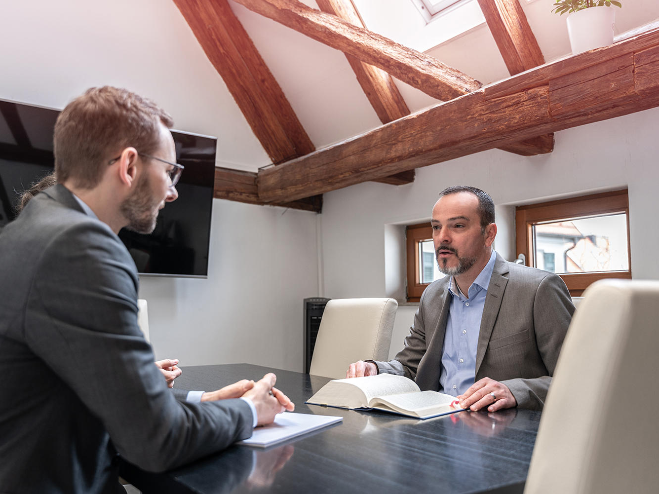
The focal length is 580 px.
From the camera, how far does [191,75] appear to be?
454cm

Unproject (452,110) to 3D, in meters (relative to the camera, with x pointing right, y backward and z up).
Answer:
(0.67, -3.14, 0.74)

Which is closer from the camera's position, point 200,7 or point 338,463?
point 338,463

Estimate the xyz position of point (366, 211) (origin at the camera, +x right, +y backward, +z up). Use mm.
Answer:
(307, -4871, 299)

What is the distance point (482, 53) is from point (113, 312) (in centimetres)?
330

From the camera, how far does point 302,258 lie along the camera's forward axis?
206 inches

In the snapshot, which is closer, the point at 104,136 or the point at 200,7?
the point at 104,136

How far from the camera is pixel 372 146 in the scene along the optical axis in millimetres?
3679

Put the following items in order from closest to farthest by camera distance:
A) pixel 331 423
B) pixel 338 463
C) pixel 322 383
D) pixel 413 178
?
pixel 338 463 → pixel 331 423 → pixel 322 383 → pixel 413 178

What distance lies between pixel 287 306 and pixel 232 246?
2.46 ft

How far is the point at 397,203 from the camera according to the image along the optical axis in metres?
4.58

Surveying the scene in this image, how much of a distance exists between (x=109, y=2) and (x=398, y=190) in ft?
8.34

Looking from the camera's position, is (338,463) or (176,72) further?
(176,72)

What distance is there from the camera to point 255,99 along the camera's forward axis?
475 centimetres

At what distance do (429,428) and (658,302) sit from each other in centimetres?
61

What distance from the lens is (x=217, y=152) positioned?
471cm

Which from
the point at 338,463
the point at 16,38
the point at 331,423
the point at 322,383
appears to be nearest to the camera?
the point at 338,463

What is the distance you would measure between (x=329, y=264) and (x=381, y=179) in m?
1.12

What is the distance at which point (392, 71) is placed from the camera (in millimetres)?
3520

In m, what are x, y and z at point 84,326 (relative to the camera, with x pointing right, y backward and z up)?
(-0.35, -0.82, -0.11)

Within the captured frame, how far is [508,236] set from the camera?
3.85 m

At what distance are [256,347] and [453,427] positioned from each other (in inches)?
148

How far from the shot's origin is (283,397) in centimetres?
124
